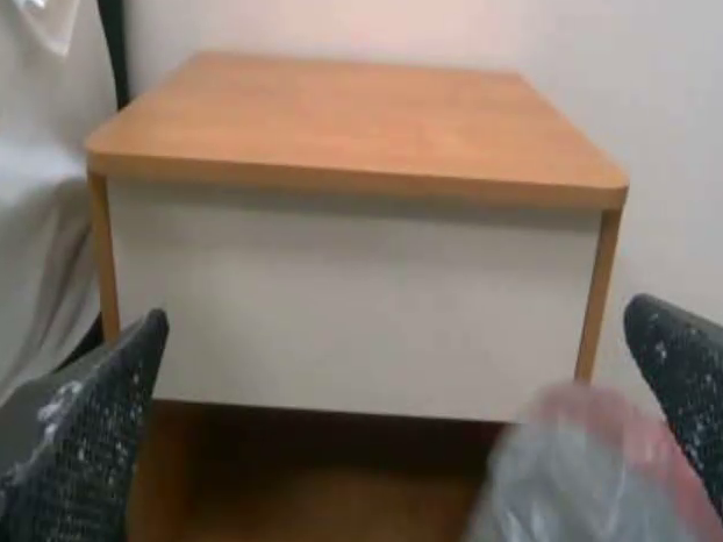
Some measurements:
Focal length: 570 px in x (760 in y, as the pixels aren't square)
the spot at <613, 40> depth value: 70.9cm
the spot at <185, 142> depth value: 43.1cm
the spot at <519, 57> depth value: 71.5cm
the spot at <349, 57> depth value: 71.0cm
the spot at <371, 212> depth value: 43.0cm
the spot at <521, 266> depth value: 44.5cm
